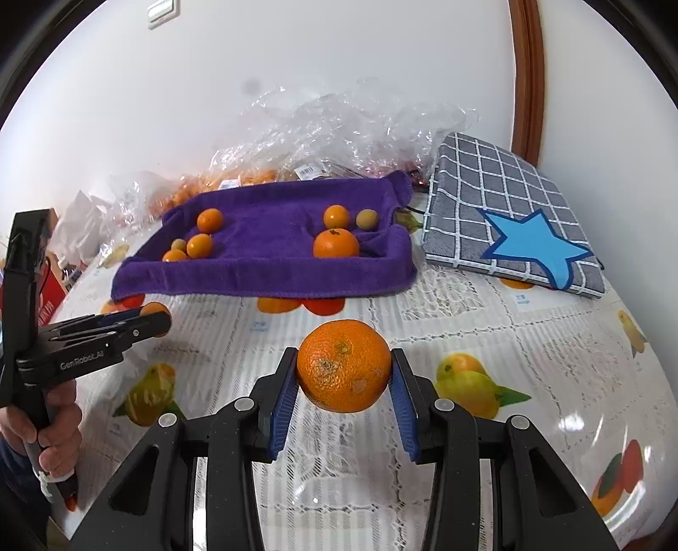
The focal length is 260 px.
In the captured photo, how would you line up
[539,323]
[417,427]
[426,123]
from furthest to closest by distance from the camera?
[426,123]
[539,323]
[417,427]

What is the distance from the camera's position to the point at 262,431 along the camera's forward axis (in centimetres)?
6.8

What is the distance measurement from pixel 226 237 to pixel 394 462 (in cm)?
32.8

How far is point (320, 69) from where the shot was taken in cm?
38.8

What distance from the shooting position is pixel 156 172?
49.3cm

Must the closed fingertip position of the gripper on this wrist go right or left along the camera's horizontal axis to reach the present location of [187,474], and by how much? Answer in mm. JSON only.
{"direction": "left", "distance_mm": 48}

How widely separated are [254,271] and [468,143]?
413 mm

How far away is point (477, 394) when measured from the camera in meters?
0.154

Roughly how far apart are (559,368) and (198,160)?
0.719 m

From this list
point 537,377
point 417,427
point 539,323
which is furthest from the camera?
point 539,323

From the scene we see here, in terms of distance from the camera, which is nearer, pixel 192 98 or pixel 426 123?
pixel 426 123

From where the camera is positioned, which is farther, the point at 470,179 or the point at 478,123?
the point at 478,123

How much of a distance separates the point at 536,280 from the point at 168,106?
2.477ft

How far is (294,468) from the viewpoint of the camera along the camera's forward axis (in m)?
0.128

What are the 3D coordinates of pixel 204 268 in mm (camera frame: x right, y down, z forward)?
(-138, -20, 234)

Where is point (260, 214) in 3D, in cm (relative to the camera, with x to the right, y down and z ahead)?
(-12.6, -11.3, 37.4)

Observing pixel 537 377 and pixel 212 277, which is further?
pixel 212 277

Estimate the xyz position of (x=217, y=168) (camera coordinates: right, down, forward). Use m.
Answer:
(-0.257, -0.246, 0.449)

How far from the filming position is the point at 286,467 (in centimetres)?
12.8

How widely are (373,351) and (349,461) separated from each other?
3.23 inches

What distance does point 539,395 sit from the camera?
0.141 meters

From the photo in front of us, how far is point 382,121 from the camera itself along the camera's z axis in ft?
1.131

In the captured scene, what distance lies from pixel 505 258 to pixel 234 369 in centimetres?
27.0

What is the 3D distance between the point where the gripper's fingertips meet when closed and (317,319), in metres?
0.096

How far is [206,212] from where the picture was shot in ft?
1.091

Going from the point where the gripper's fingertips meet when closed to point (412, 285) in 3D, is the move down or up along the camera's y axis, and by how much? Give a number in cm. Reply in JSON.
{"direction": "up", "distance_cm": 4.0}

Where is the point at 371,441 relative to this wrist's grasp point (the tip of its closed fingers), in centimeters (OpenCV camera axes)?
(1.6, 5.7, 1.1)
